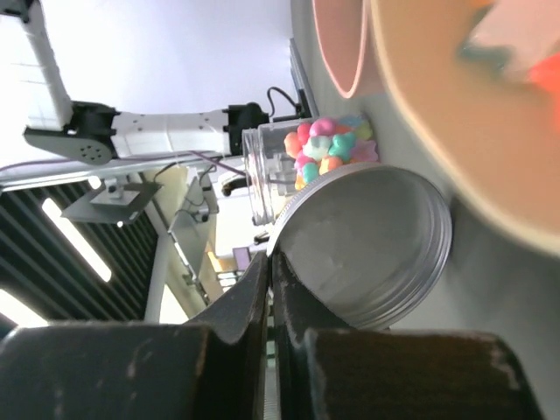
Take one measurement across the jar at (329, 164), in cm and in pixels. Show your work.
True size ≈ 10.1 cm
Edge pixels: (247, 176), (377, 158)
Apparent size = √((377 − 247)² + (176 − 158)²) = 131 px
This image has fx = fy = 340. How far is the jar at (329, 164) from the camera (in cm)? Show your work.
Distance = focal length × true size / apparent size = 340 × 10.1 / 131 = 26.2 cm
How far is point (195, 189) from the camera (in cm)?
113.5
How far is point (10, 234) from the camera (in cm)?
277.3
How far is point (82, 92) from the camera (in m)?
0.861
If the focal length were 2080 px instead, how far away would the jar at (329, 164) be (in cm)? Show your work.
Distance = focal length × true size / apparent size = 2080 × 10.1 / 131 = 160.4 cm
